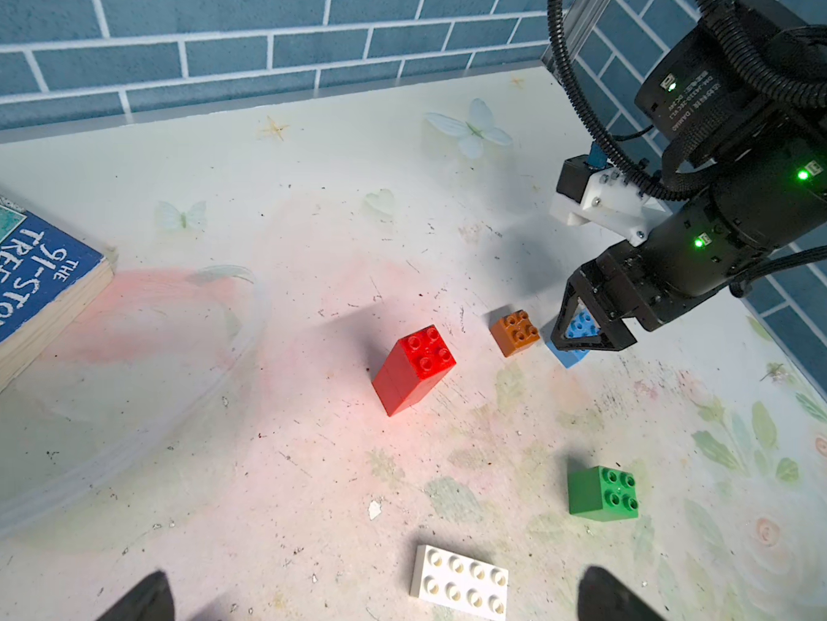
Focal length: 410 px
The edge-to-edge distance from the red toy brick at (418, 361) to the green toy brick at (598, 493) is 14.5 cm.
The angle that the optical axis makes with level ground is 54°.
